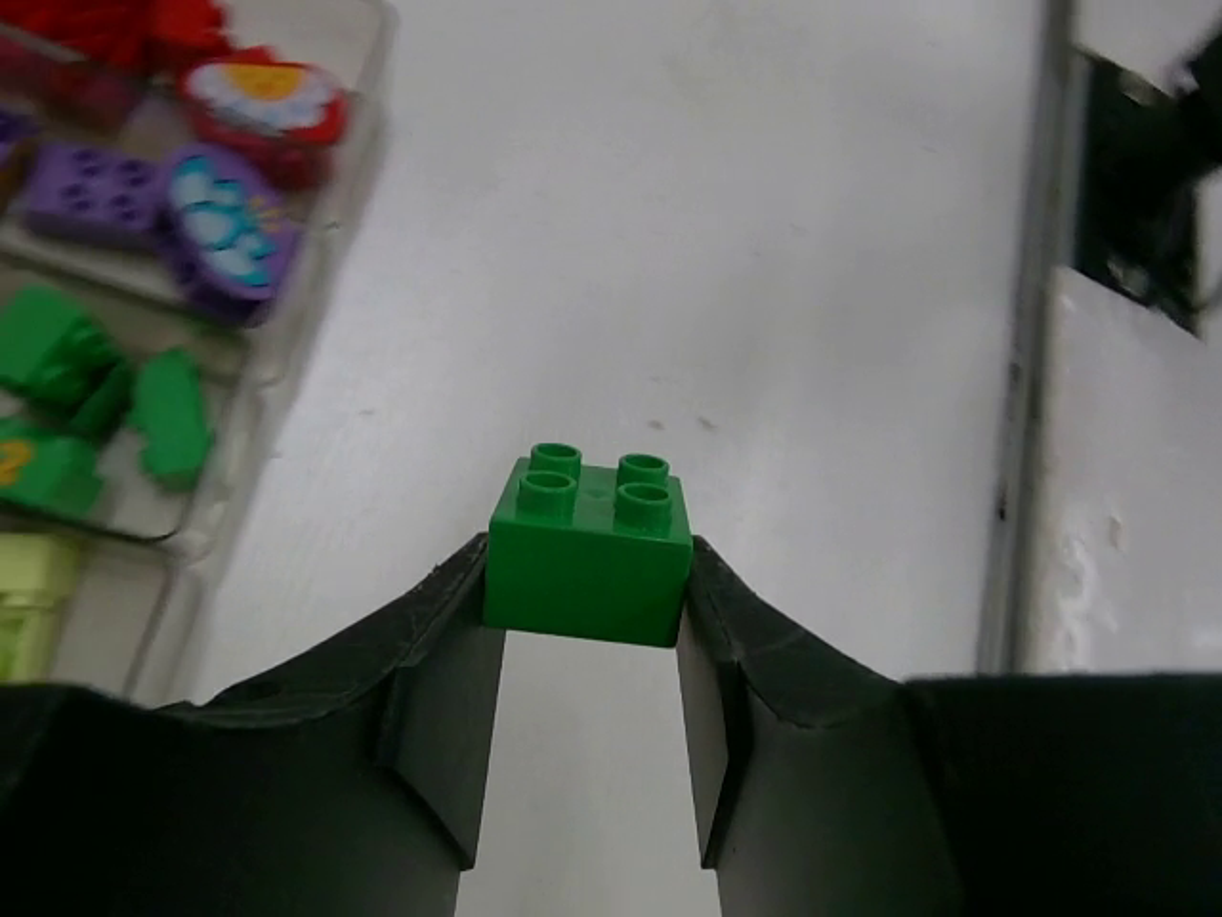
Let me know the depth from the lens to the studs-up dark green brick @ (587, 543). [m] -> roughly 0.123 meters
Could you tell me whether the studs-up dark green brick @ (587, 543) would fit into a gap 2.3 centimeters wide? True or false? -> false
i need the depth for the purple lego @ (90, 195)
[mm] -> roughly 289 millimeters
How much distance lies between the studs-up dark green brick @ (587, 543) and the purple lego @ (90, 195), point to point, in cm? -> roughly 28.6 centimeters
